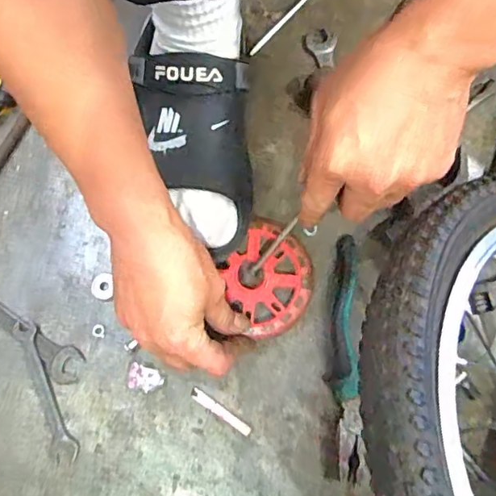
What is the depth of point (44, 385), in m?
0.429
